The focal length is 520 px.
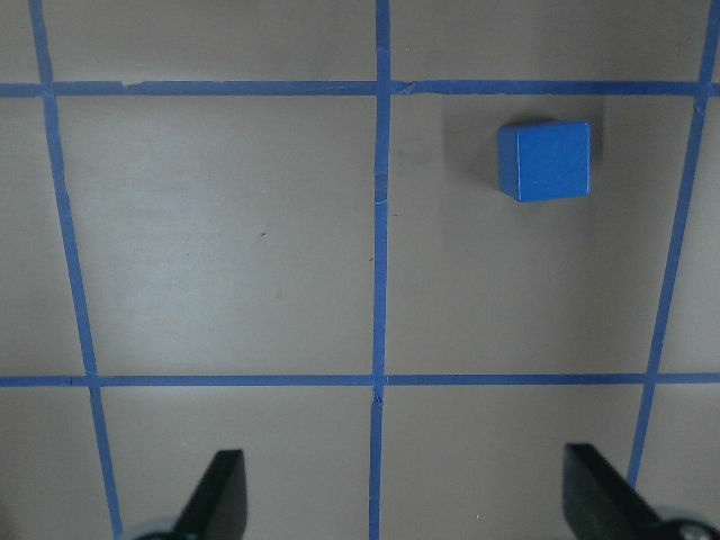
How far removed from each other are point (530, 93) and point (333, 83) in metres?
0.145

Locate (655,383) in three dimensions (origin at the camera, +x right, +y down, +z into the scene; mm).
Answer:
(256, 99, 456)

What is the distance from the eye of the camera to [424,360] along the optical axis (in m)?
0.446

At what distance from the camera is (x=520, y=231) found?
41.5 cm

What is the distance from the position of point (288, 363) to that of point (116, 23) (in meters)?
0.288

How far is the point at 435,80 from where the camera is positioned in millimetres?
381

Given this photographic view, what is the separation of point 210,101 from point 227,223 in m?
0.091

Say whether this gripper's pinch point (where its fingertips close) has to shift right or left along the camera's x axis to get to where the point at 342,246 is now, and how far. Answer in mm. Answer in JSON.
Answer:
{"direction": "left", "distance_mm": 28}

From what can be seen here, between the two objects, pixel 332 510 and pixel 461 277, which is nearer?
pixel 461 277

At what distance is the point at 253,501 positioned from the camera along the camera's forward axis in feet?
1.595

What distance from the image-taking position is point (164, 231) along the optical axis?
0.411 metres

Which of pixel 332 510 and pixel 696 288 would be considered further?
pixel 332 510

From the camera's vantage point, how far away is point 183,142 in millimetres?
392

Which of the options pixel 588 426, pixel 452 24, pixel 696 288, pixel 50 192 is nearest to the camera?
pixel 452 24

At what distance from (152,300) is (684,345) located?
1.472 ft

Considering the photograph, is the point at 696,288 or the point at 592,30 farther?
the point at 696,288

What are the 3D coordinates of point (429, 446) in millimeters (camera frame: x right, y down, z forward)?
(60, 158, 471)

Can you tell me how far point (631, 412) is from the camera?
46.4 cm

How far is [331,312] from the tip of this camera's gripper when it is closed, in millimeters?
276

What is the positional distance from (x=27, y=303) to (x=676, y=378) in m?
0.552

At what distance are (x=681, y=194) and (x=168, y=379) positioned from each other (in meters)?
0.444

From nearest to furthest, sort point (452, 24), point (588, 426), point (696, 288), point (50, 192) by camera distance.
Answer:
1. point (452, 24)
2. point (50, 192)
3. point (696, 288)
4. point (588, 426)

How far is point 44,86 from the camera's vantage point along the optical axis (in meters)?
0.379

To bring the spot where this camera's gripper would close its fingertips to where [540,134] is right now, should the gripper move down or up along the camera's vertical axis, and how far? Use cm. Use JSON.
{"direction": "up", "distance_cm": 14.7}

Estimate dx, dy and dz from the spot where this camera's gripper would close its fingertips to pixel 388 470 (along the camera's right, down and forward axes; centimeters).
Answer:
(1.2, 12.6, 31.8)

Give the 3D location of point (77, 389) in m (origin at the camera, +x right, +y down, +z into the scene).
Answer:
(-0.246, 0.103, 0.450)

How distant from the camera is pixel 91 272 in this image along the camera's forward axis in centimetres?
42.0
